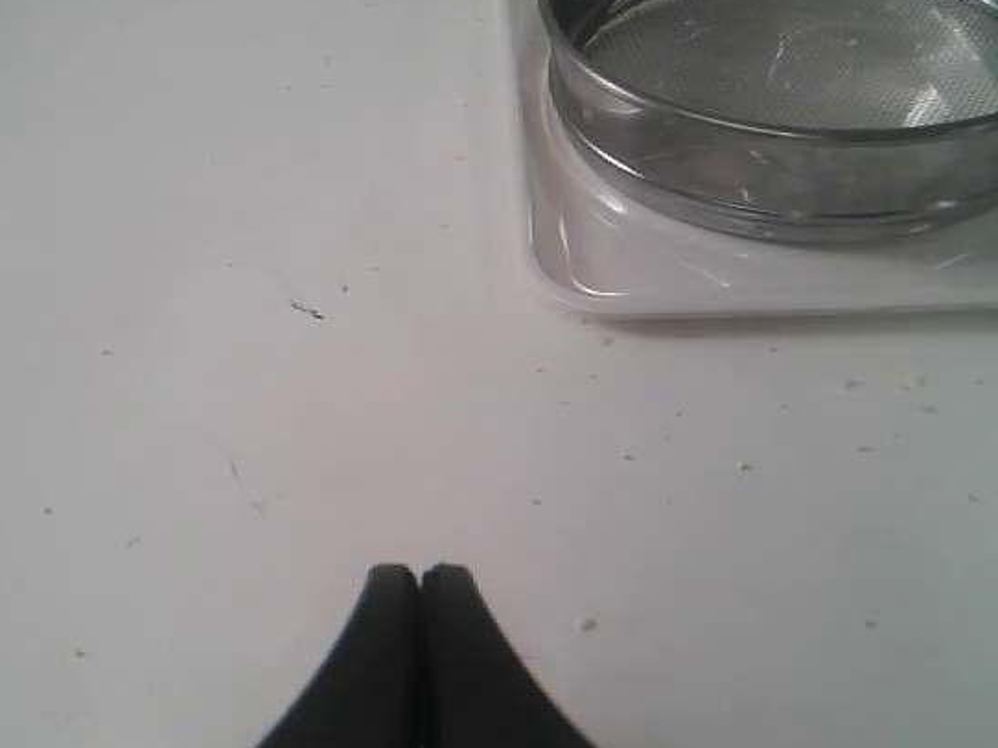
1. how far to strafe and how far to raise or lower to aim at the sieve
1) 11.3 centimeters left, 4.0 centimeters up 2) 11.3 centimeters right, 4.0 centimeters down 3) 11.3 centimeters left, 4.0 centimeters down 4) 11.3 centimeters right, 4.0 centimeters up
4
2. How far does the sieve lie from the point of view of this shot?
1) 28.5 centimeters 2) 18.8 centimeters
1
